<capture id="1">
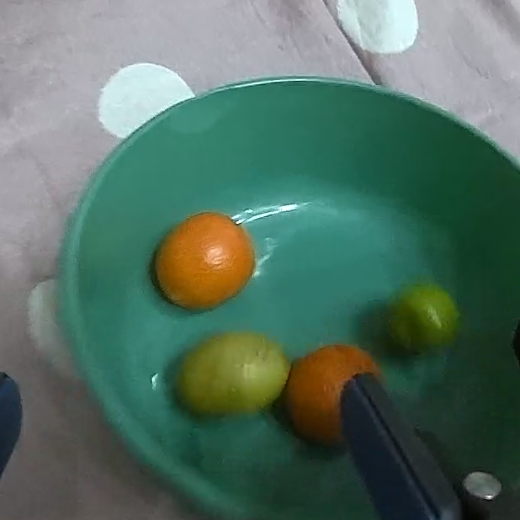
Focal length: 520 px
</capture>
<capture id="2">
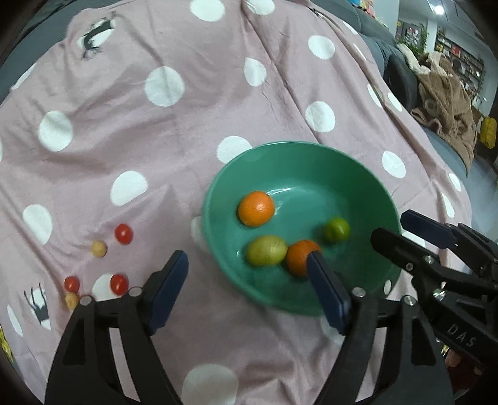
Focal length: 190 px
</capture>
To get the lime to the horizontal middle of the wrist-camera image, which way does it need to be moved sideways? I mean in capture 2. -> Left
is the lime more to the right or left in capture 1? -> Right
